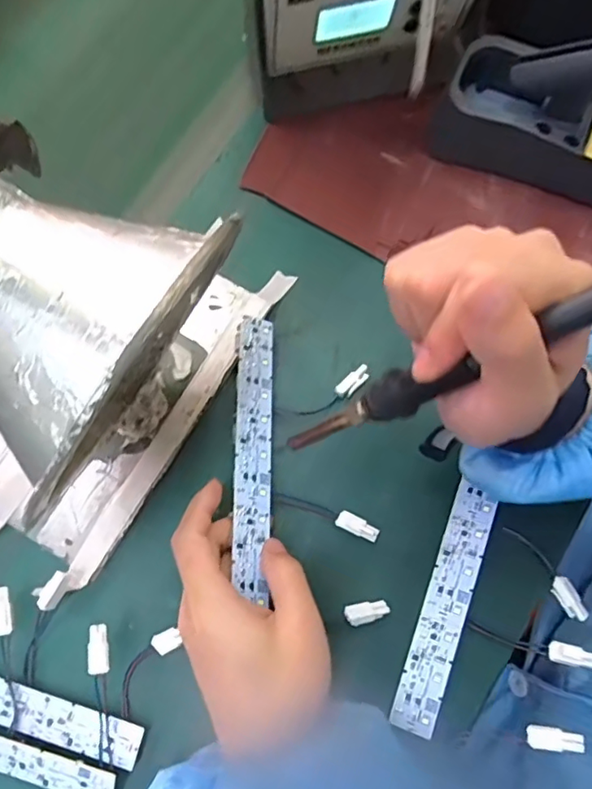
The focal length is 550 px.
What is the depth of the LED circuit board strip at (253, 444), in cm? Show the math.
Edge pixels: (256, 319), (249, 601)
Physical size ≈ 17.3 cm
Size in pixels = √((256 - 249)² + (601 - 319)²) = 282 px
Depth = focal length × physical size / size in pixels = 550 × 17.3 / 282 = 33.7 cm
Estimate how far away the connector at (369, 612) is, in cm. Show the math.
Edge pixels: (344, 617), (389, 607)
Physical size ≈ 2.8 cm
Size in pixels = √((389 - 344)² + (617 - 607)²) = 46 px
Depth = focal length × physical size / size in pixels = 550 × 2.8 / 46 = 33.5 cm
